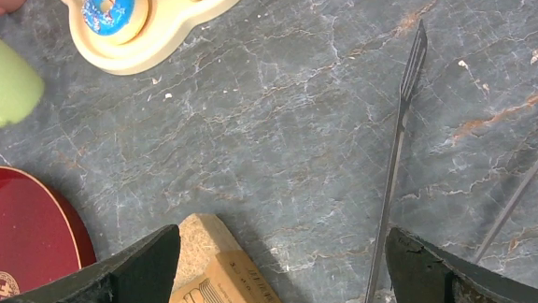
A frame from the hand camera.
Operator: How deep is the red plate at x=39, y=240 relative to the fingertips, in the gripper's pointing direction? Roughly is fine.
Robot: 13 cm.
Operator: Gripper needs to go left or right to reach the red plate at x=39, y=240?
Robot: Left.
